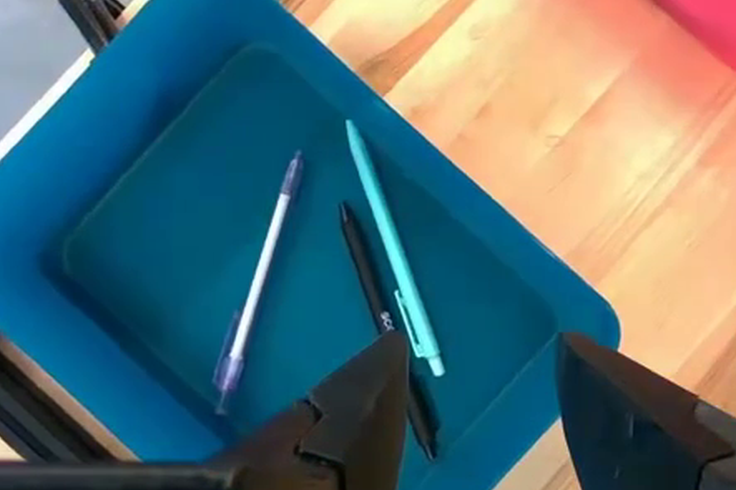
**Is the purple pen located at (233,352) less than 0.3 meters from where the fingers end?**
yep

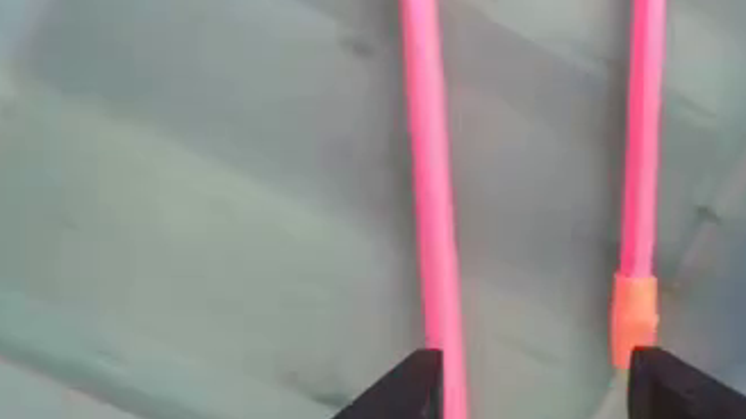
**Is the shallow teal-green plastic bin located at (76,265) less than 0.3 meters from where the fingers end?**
yep

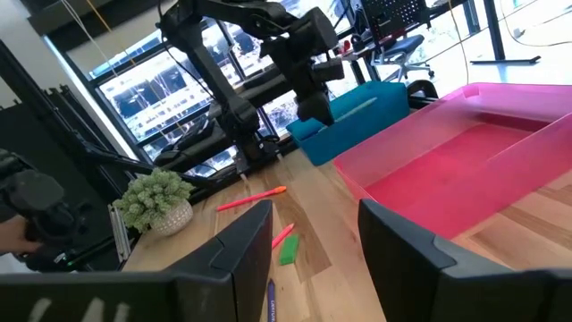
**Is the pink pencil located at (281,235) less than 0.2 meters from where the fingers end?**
nope

